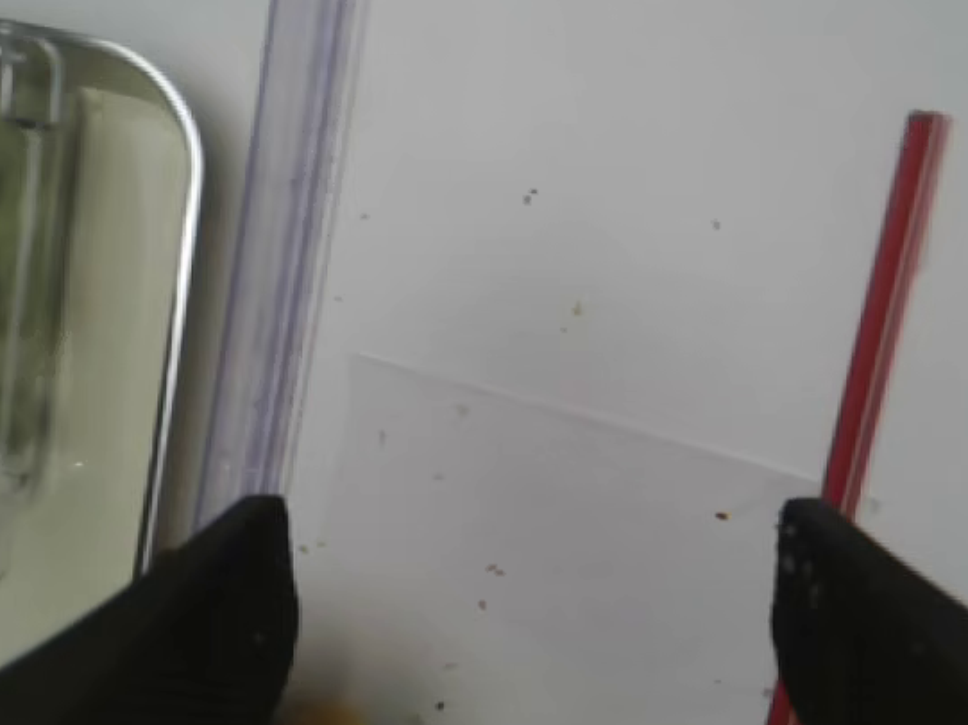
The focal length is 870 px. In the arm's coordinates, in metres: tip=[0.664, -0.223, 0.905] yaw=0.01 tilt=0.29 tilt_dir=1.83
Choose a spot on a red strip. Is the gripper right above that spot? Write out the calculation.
Red strip: at (918, 162)
Spot straight below the gripper: (564, 395)
Offset right in the image ~ 0.097 m
Offset up in the image ~ 0.067 m
Image right, in the arm's axes = (cos(yaw), sin(yaw)) = (cos(0.01), sin(0.01)) = (1.000, 0.010)
Image up, in the arm's axes = (-sin(yaw), cos(yaw)) = (-0.010, 1.000)
Move = offset right * image right + offset up * image up = 0.097 * (1.000, 0.010) + 0.067 * (-0.010, 1.000) = (0.096, 0.068) m
Target = tip + move = (0.664, -0.223) + (0.096, 0.068) = (0.760, -0.155) m
Length of the move = sqrt(0.096**2 + 0.068**2) = 0.118 m
Lined up (within 0.02 m)? 0.118 >= 0.02, so no
